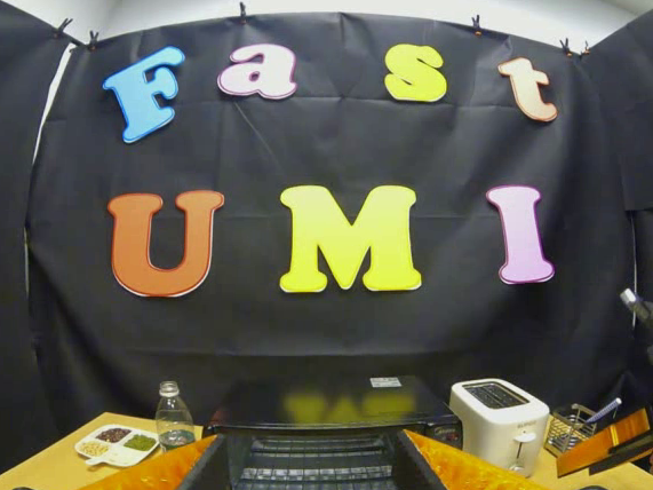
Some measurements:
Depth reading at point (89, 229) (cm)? about 81.1cm
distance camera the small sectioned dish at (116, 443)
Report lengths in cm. about 51.9cm
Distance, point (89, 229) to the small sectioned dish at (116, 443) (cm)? about 60.1cm
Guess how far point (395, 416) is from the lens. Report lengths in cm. about 39.9cm
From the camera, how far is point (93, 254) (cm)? about 80.3cm
